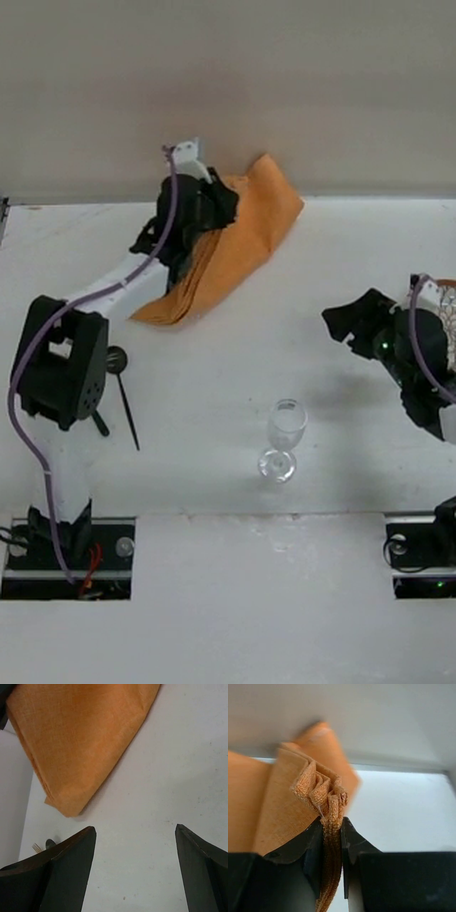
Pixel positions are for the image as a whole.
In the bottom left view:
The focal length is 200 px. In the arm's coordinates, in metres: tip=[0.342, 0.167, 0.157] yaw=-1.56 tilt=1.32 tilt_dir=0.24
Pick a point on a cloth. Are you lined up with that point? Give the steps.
Cloth: at (77, 738)
Where the gripper would land if it went straight down: (209, 847)
Error right in the picture ≈ -0.190 m
Error up in the picture ≈ 0.214 m
Picture right, in the arm's axes = (cos(yaw), sin(yaw)) = (cos(-1.56), sin(-1.56)) = (0.011, -1.000)
Picture up, in the arm's axes = (-sin(yaw), cos(yaw)) = (1.000, 0.011)
Move = error right · picture right + error up · picture up = -0.190 · (0.011, -1.000) + 0.214 · (1.000, 0.011) = (0.212, 0.192) m
Goal = tip + move = (0.342, 0.167) + (0.212, 0.192) = (0.554, 0.359) m
Distance to move = √(0.212² + 0.192²) = 0.286 m
Lined up (within 0.02 m)? 0.286 ≥ 0.02, so no
